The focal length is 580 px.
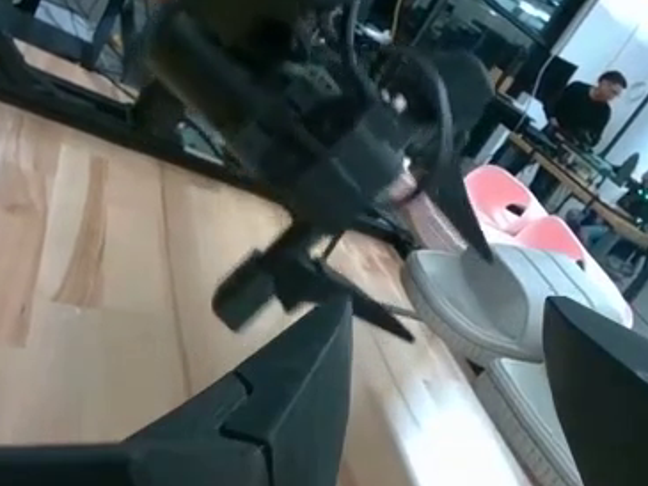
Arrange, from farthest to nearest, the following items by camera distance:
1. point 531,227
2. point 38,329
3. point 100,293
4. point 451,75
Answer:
point 531,227, point 100,293, point 38,329, point 451,75

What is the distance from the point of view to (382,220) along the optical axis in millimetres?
862

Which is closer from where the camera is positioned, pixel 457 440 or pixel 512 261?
pixel 512 261

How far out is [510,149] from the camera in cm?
394.0

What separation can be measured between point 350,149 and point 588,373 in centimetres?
17.9

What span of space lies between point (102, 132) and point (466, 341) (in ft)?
1.638

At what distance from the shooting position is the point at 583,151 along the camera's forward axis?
11.879 feet

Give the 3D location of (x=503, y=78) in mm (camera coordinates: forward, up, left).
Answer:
(4189, 1243, -1354)

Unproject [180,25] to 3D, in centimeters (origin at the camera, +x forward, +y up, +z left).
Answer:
(27.2, 10.0, 6.5)

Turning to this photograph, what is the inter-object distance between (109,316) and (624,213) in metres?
3.447

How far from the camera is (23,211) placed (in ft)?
1.596

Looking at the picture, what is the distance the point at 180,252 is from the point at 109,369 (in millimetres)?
169

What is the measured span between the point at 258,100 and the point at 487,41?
5.404 metres

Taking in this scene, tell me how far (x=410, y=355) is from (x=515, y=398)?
35.9 centimetres

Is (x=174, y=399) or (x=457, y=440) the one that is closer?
(x=174, y=399)

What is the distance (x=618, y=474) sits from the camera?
78 mm

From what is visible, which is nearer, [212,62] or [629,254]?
[212,62]

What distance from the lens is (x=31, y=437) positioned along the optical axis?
0.333 m

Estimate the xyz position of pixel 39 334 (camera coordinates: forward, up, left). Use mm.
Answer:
(394, -57, 176)

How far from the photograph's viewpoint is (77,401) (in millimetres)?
366

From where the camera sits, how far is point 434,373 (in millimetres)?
608

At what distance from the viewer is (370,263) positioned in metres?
0.757

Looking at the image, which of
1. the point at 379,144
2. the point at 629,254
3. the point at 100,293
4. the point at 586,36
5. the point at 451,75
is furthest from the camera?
the point at 586,36
